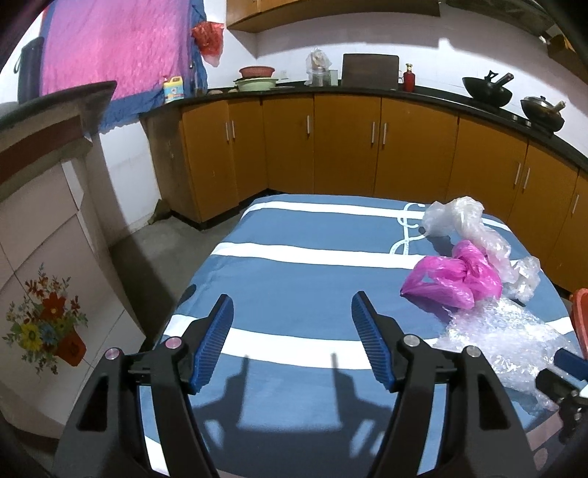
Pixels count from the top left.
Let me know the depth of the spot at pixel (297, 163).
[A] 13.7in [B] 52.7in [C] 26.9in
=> B
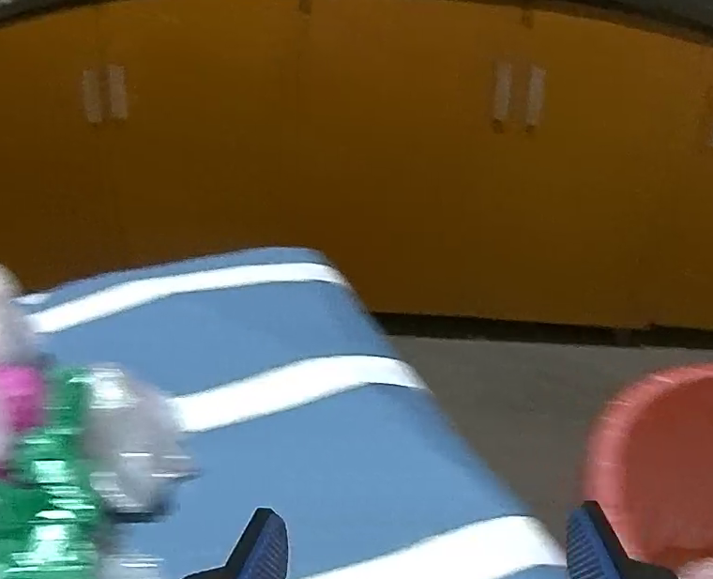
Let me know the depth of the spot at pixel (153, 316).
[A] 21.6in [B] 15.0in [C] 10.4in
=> B
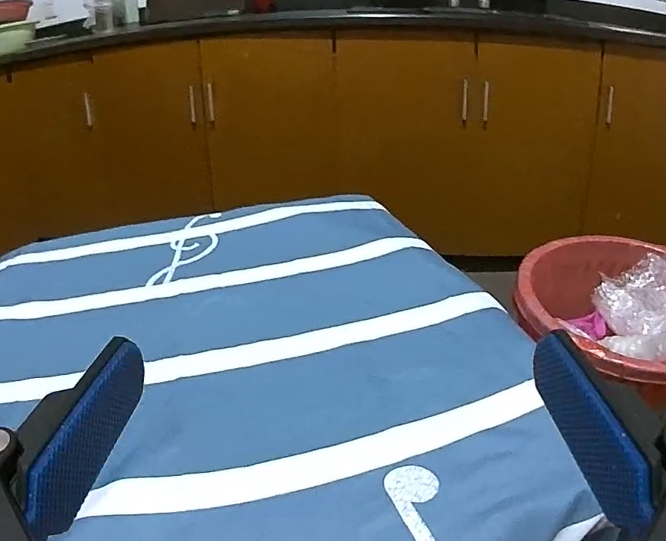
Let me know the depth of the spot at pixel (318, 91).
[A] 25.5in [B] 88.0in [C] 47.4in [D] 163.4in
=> C
